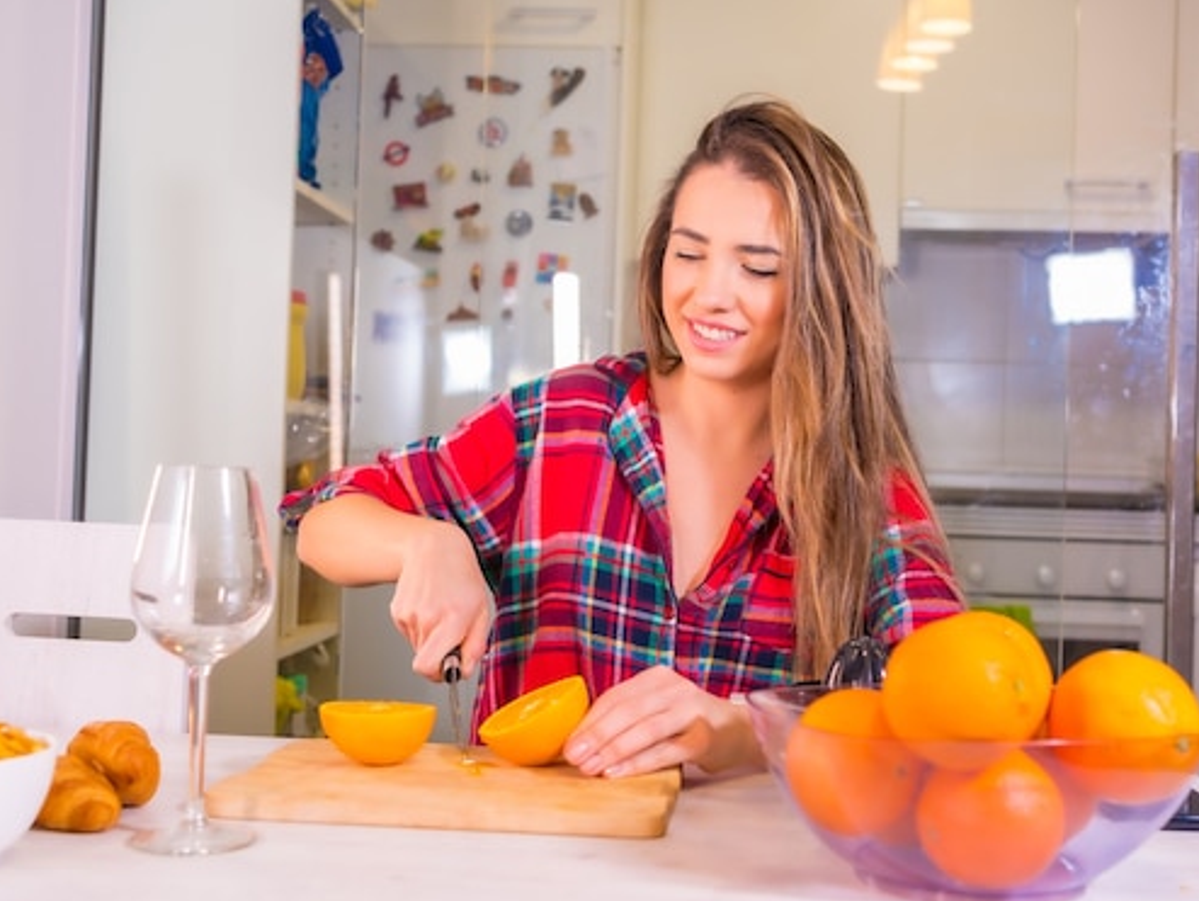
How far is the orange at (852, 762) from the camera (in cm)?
75.4
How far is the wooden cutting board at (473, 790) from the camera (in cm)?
92.0
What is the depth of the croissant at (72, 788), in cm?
86.4
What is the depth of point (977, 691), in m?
0.733
